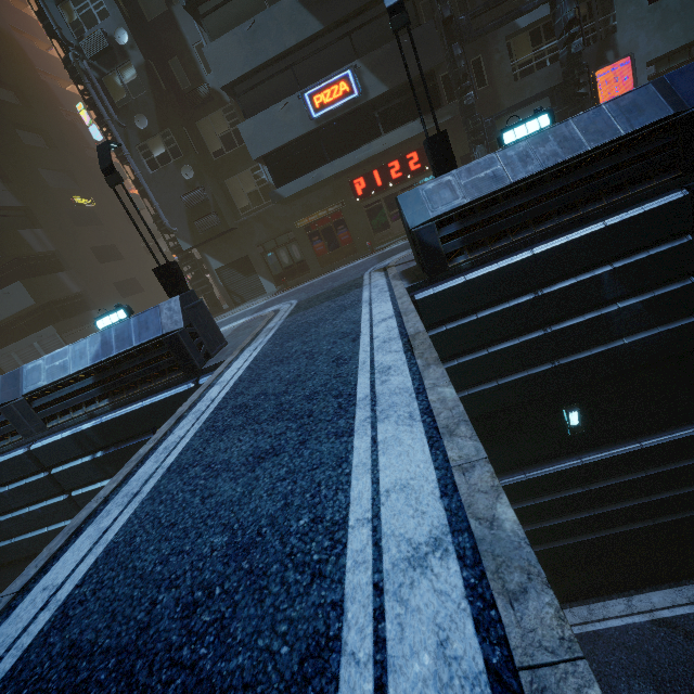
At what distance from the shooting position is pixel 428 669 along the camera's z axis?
1603 millimetres

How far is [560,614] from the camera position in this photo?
1.57 m

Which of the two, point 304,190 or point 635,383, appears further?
point 304,190

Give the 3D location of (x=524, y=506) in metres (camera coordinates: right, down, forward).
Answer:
(5.14, 4.64, 10.06)

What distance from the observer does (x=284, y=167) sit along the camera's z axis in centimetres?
1622

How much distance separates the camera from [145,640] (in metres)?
2.37

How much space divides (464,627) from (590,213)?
8796 mm

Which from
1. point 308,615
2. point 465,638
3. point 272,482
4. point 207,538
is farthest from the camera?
point 272,482

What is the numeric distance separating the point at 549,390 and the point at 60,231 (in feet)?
104

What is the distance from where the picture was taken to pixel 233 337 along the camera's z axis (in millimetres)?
11969

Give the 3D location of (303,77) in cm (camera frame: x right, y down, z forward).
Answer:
(-189, -1159, 1492)

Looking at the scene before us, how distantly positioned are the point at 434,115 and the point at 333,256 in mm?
11488

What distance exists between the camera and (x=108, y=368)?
979cm

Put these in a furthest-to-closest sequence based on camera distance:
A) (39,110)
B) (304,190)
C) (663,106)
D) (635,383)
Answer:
(39,110) > (304,190) > (635,383) > (663,106)

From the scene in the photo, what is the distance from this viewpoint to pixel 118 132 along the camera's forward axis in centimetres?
1711

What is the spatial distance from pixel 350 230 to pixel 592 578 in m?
18.1

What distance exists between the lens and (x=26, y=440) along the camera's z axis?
1077 cm

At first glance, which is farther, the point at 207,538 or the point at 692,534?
the point at 692,534

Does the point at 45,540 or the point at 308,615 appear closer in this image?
the point at 308,615

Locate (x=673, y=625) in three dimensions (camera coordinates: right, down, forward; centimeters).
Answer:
(963, 819, 1022)

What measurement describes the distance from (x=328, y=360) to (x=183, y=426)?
8.87ft

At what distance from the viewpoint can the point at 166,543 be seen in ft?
10.6

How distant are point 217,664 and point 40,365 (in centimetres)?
1187
